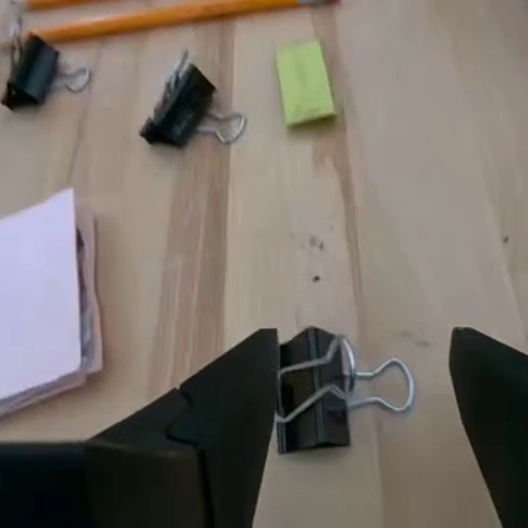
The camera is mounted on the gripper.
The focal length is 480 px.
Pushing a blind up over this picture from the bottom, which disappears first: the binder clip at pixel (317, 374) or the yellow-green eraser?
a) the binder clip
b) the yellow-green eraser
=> a
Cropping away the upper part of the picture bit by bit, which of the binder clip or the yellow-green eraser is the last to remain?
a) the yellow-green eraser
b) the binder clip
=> b
